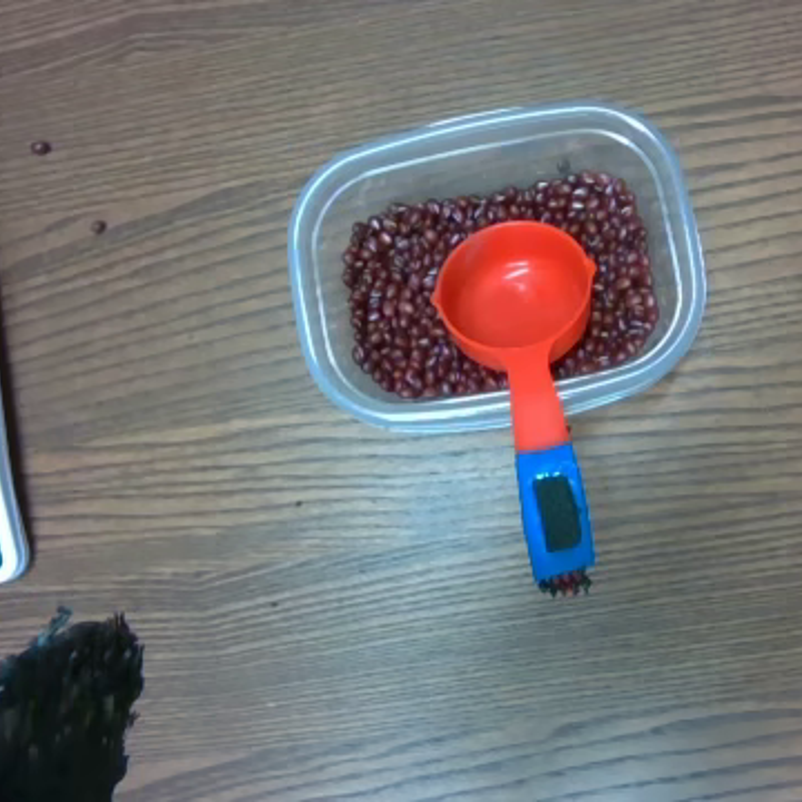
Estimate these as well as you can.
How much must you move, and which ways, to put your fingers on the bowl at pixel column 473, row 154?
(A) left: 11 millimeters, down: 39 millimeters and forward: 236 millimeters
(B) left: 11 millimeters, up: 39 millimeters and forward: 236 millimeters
(B)
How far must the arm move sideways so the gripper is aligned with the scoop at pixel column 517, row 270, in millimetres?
right: 8 millimeters
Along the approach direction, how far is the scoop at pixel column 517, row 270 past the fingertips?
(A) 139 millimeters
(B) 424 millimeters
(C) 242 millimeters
(C)
